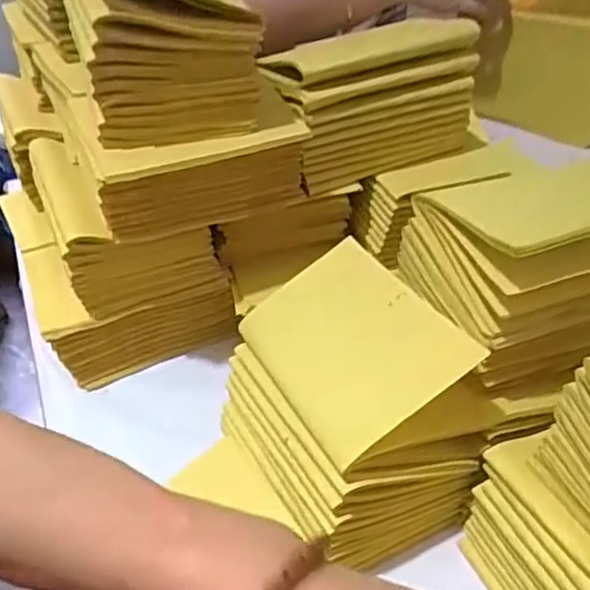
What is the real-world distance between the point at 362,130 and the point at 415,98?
5.1cm

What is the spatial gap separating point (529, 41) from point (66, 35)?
57.3 centimetres

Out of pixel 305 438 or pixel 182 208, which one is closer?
pixel 305 438

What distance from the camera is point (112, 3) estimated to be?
1.419 ft

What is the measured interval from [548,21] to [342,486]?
0.687 m

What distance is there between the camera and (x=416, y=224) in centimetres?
48.8

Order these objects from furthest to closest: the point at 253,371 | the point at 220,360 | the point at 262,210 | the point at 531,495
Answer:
the point at 220,360
the point at 262,210
the point at 253,371
the point at 531,495

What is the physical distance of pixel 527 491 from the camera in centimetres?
42.8

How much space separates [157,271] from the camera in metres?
0.569

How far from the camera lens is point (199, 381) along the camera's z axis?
25.05 inches

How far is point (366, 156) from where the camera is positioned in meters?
0.587

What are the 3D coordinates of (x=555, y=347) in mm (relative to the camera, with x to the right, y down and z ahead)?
(176, 36, 460)

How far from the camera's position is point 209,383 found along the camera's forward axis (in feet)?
2.097

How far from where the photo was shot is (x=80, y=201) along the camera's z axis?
68.9cm

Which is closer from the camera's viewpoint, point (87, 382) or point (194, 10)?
point (194, 10)

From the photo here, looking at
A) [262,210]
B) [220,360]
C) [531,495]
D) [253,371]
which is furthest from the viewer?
[220,360]

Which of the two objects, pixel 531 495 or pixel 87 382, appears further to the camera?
pixel 87 382

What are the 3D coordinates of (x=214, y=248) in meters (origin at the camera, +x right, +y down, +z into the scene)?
(-0.068, -0.040, 0.584)

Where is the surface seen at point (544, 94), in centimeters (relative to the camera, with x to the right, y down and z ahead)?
(33.6, -26.8, 92.7)

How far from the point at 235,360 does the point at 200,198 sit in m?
0.129

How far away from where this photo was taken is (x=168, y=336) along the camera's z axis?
61.4 cm

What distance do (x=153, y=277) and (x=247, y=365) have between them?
0.121 m

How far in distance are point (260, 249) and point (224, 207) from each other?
3.32 inches
